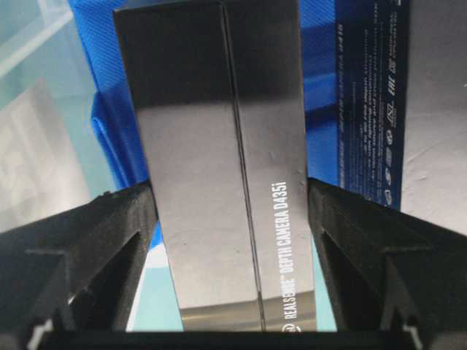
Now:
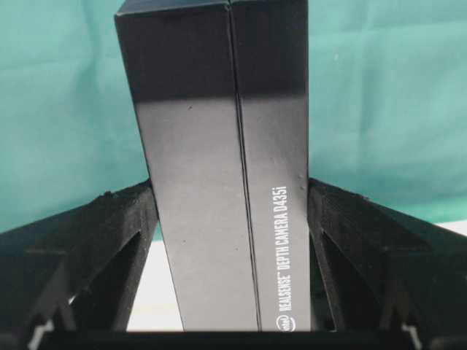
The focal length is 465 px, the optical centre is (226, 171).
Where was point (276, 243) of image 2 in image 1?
moved
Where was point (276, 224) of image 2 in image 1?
moved
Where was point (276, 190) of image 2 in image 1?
moved
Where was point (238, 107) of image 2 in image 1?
moved
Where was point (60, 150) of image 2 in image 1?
out of view
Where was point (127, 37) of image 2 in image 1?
moved
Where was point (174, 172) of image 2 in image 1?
moved
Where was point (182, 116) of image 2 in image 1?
moved
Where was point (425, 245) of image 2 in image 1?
on the gripper
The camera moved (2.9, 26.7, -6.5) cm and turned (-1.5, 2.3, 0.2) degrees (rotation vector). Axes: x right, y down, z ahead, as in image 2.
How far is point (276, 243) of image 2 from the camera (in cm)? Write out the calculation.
Match in image 1: it moved, so can't triangulate
Depth by eye ≈ 16.2 cm
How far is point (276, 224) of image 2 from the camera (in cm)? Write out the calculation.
Match in image 1: it moved, so can't triangulate
Depth by eye ≈ 15.8 cm
